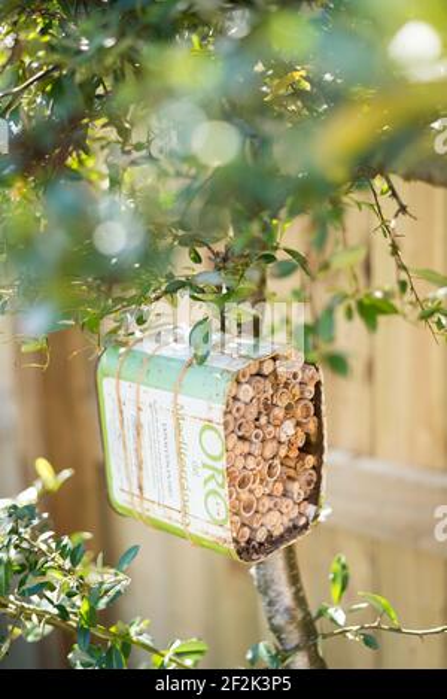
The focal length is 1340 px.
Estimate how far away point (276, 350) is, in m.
1.176
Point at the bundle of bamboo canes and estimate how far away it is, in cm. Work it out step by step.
Location: (271, 453)
Edge pixels: (262, 556), (279, 356)
Apparent size = √((279 - 262)² + (556 - 356)²) = 201 px
True size ≈ 18.1 cm
Distance from the camera = focal length × true size / apparent size = 1340 × 18.1 / 201 = 120.7 cm
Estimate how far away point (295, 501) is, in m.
1.233
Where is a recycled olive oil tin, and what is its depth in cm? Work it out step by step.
Location: (181, 440)
Edge pixels: (124, 348), (252, 559)
Apparent size = √((252 - 124)² + (559 - 348)²) = 247 px
True size ≈ 22.2 cm
Distance from the camera = focal length × true size / apparent size = 1340 × 22.2 / 247 = 120.4 cm
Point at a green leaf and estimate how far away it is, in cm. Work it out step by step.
Location: (201, 340)
Edge pixels: (200, 362), (203, 318)
Apparent size = √((203 - 200)² + (362 - 318)²) = 44 px
True size ≈ 3.7 cm
Distance from the camera = focal length × true size / apparent size = 1340 × 3.7 / 44 = 112.7 cm
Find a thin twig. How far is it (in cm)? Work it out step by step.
Location: (398, 254)
Edge pixels: (370, 181), (437, 342)
Apparent size = √((437 - 370)² + (342 - 181)²) = 174 px
True size ≈ 15.5 cm
Distance from the camera = focal length × true size / apparent size = 1340 × 15.5 / 174 = 119.4 cm
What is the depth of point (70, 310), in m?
1.163
